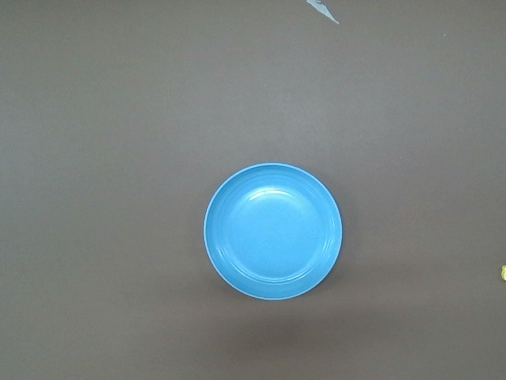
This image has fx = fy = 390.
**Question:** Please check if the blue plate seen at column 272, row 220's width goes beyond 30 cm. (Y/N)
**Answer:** N

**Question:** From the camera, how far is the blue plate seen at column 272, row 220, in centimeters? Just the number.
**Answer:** 57.0

